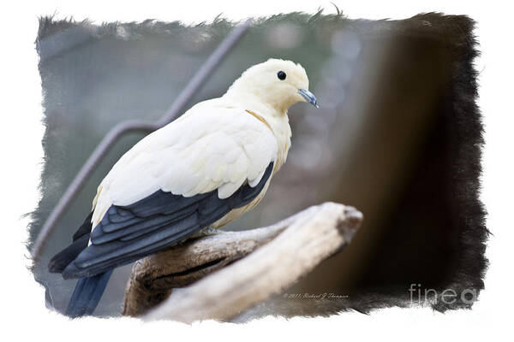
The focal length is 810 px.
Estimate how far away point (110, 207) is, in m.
1.189
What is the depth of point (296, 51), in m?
1.277
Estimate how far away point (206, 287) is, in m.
1.151
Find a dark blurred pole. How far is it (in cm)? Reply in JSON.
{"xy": [136, 127], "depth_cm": 127.6}
